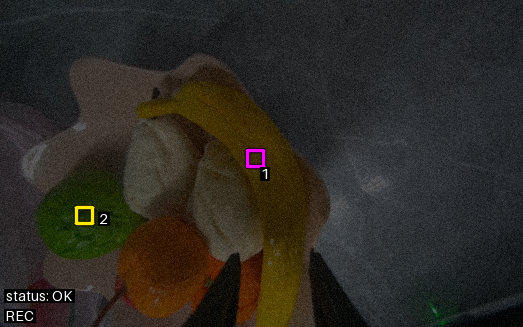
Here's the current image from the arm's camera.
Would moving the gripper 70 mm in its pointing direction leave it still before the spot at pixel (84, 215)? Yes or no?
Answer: No.
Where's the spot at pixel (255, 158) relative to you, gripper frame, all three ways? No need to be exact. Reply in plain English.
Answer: 8 mm to the left, 46 mm up and 20 mm forward to reach the spot at pixel (255, 158).
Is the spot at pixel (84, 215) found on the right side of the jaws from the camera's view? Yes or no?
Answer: No.
